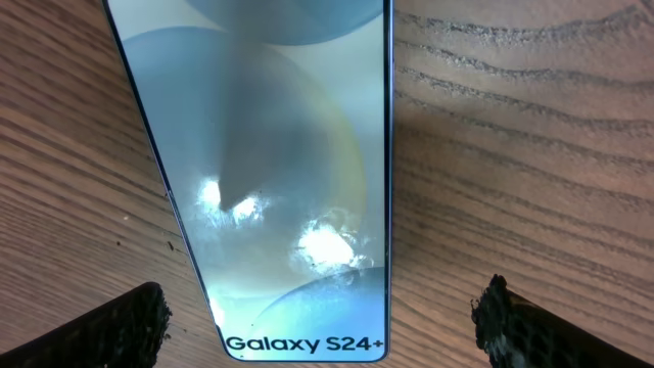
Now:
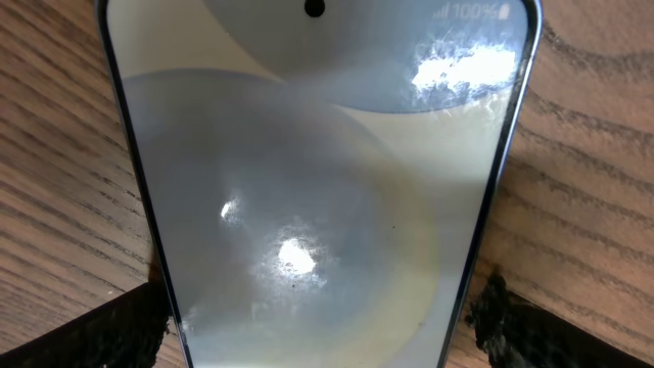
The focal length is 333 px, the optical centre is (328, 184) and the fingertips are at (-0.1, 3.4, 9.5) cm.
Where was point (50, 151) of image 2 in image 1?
[67, 108]
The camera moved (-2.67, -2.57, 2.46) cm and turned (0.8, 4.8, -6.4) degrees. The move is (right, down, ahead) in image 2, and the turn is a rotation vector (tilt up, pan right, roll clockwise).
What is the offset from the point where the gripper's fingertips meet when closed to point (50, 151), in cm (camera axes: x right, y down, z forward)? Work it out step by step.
Match in image 1: (67, 108)
Lens distortion: small
Corrected for the turn = (67, 108) rotated by (-0.8, -4.8, 6.4) degrees = (31, 75)
Disparity in y = 75 − 151 = -76 px
Pixels from centre = 75 − 184 = -109 px
Depth = (focal length × move down − pixels from centre × move ahead) / disparity = (333 × (-2.57) − (-109) × 2.46) / (-76) = (-855.81 − (-268.14)) / (-76) = -587.67 / (-76) = 7.7 cm
Right of the camera = (x − centre x) × depth / focal length = (50 − 328) × 7.7 / 333 = -6.4 cm
Down from the camera = (y − centre y) × depth / focal length = (151 − 184) × 7.7 / 333 = -0.8 cm
Offset = (right, down, depth) − fingertips = (-6.4, -0.8, 7.7) − (-0.1, 3.4, 9.5) = (-6.3, -4.2, -1.8) cm
Would the fingertips close on that exact spot? no
